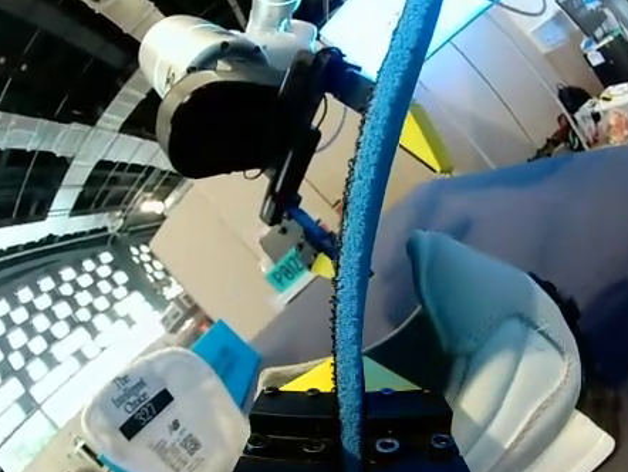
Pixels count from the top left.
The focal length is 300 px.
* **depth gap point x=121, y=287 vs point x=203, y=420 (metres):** 4.96
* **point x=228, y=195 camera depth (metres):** 2.40
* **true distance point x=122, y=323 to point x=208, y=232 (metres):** 4.04
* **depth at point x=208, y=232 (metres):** 2.48
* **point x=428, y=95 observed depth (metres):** 1.90
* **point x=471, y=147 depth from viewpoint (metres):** 1.93
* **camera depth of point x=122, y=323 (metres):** 4.81
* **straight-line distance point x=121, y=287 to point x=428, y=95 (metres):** 6.03
